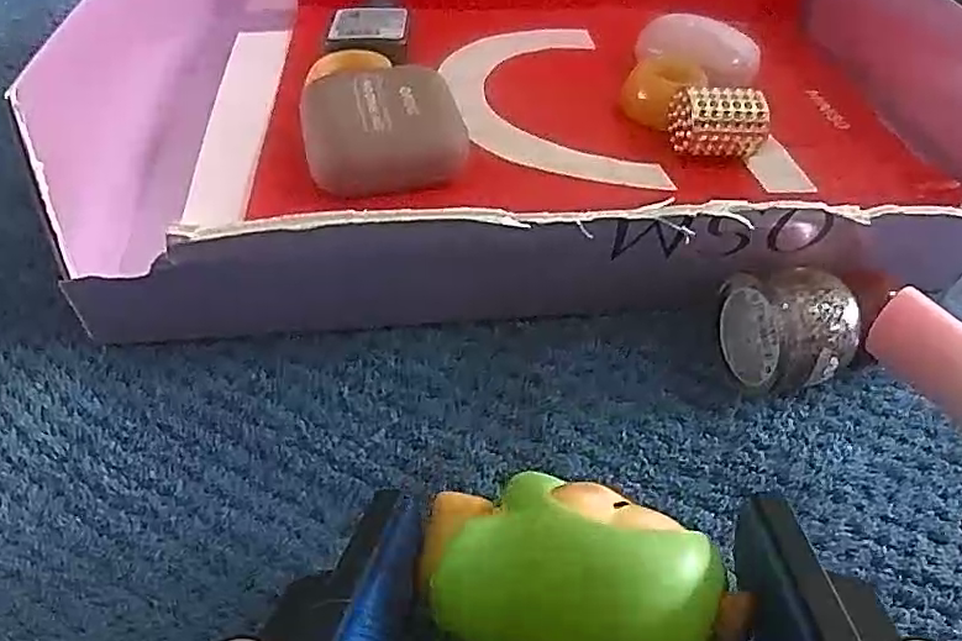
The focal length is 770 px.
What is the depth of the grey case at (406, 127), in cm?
23.0
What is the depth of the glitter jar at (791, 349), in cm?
18.6
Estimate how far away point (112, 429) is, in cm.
14.3
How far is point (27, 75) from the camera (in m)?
0.12
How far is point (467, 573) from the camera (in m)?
0.10
